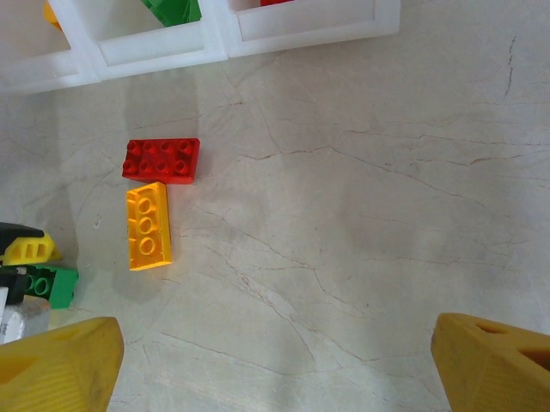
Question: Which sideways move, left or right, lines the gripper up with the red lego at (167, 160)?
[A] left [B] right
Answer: A

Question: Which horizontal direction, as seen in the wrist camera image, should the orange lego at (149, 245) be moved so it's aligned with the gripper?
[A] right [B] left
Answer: A

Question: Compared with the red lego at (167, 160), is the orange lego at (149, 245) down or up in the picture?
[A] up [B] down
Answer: B

